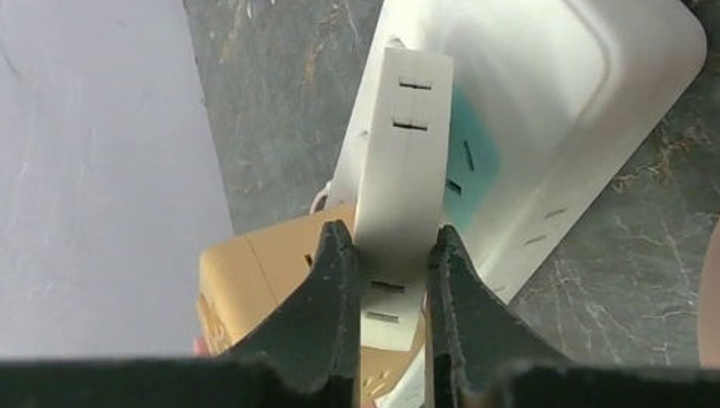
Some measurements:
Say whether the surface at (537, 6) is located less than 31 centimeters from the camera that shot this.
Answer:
Yes.
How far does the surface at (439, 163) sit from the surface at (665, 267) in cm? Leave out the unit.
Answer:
6.7
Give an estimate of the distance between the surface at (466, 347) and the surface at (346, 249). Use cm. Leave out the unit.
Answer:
5.0
